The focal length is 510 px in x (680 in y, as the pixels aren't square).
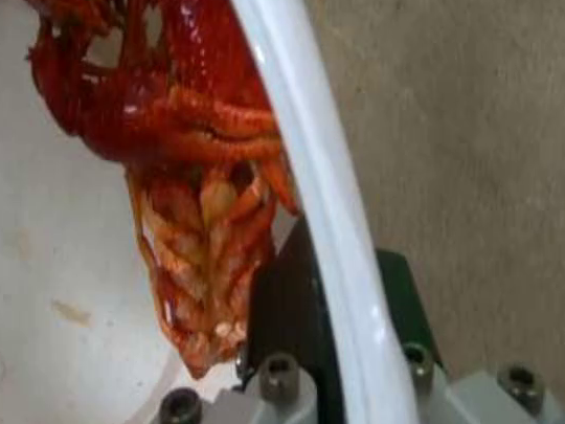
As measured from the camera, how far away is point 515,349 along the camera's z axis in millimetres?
688

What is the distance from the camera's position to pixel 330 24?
2.353 ft

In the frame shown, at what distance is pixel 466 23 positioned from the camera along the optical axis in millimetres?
659

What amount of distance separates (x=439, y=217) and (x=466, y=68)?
0.154 meters

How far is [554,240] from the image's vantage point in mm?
656

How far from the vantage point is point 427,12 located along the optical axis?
0.673 m

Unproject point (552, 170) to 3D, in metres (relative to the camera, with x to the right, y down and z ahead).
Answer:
(0.344, -0.040, 0.648)

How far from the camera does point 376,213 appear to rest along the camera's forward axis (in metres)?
0.726

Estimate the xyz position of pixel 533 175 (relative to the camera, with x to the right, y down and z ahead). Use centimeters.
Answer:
(32.3, -3.5, 65.5)

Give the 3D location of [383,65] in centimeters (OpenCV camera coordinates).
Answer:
(14.1, -15.3, 70.9)

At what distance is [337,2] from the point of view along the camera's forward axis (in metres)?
0.709

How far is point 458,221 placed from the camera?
0.696m

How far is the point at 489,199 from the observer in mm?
677
